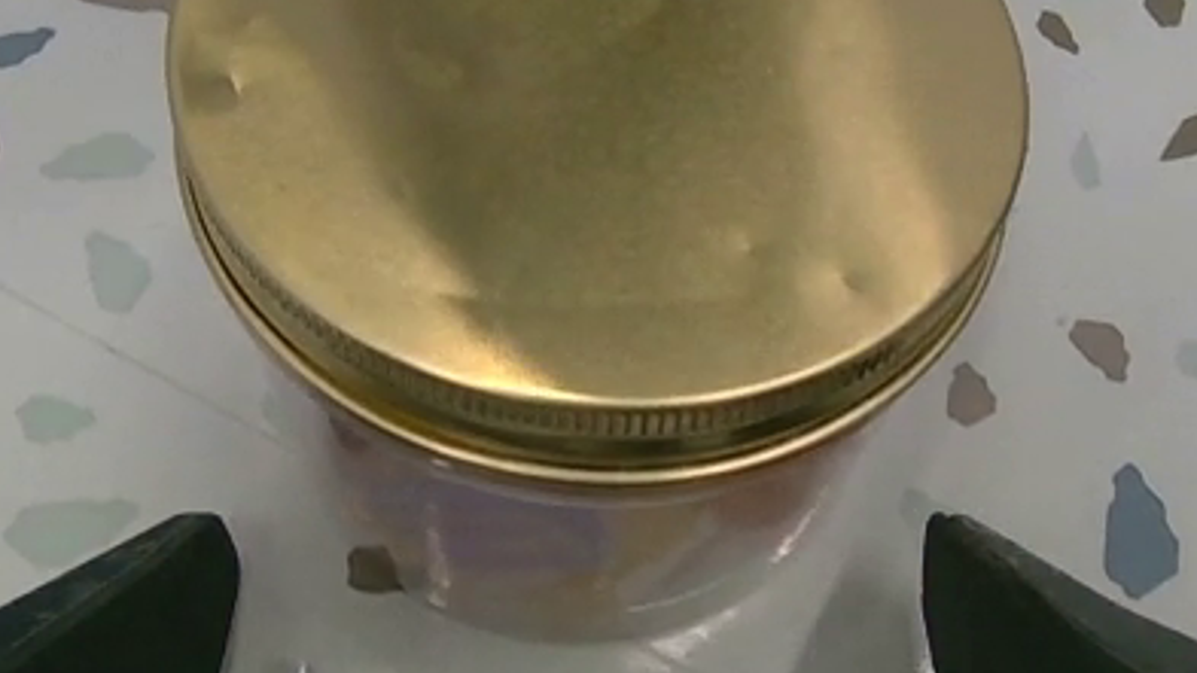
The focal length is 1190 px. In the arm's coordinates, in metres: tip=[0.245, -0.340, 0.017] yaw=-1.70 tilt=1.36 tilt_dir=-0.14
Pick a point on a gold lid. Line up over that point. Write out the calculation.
Gold lid: at (598, 95)
Spot straight below the gripper: (575, 543)
Gap right in the image ≈ -0.001 m
Gap up in the image ≈ 0.021 m
Image right, in the arm's axes = (cos(yaw), sin(yaw)) = (cos(-1.70), sin(-1.70)) = (-0.129, -0.992)
Image up, in the arm's axes = (-sin(yaw), cos(yaw)) = (0.992, -0.129)
Move = gap right × image right + gap up × image up = -0.001 × (-0.129, -0.992) + 0.021 × (0.992, -0.129) = (0.021, -0.002) m
Goal = tip + move = (0.245, -0.340) + (0.021, -0.002) = (0.266, -0.342) m
Length of the move = √(0.021² + (-0.002)²) = 0.021 m
Lined up before moving (within 0.02 m)? 0.021 ≥ 0.02, so no
